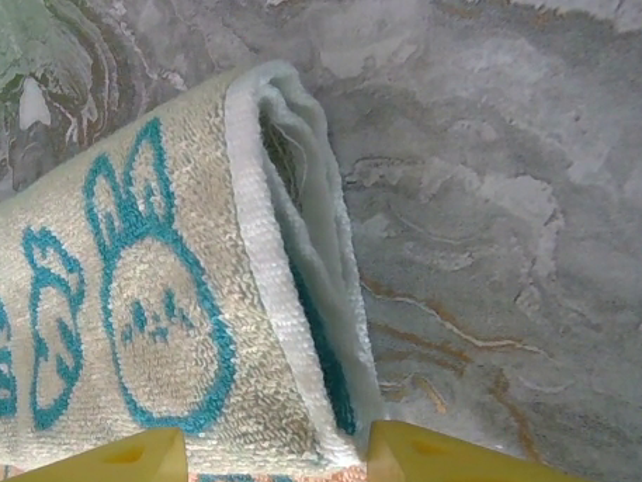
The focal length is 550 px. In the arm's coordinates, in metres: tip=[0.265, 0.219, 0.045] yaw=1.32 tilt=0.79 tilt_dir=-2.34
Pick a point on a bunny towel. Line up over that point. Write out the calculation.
Bunny towel: pixel (101, 326)
Where the gripper would land: (303, 436)
Gap right in the image ≈ -0.064 m
Gap up in the image ≈ 0.011 m
Image right, in the arm's axes = (cos(yaw), sin(yaw)) = (cos(1.32), sin(1.32)) = (0.248, 0.969)
Image up, in the arm's axes = (-sin(yaw), cos(yaw)) = (-0.969, 0.248)
Move = gap right × image right + gap up × image up = -0.064 × (0.248, 0.969) + 0.011 × (-0.969, 0.248) = (-0.027, -0.059) m
Goal = tip + move = (0.265, 0.219) + (-0.027, -0.059) = (0.238, 0.160) m
Distance to move = √((-0.027)² + (-0.059)²) = 0.065 m
Lined up to begin with (within 0.02 m)? 0.065 ≥ 0.02, so no
